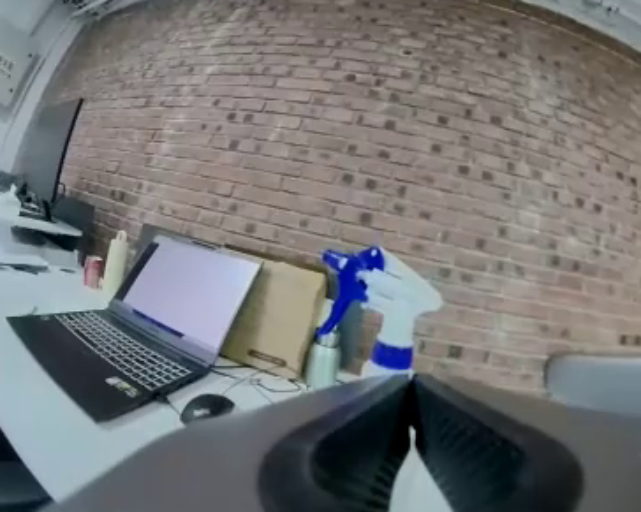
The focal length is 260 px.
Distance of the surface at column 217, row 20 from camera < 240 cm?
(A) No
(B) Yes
B
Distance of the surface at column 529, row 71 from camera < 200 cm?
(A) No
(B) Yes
B
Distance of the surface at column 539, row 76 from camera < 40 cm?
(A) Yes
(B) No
B
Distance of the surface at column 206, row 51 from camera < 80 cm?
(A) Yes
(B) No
B
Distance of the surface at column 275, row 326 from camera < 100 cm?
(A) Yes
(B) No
A
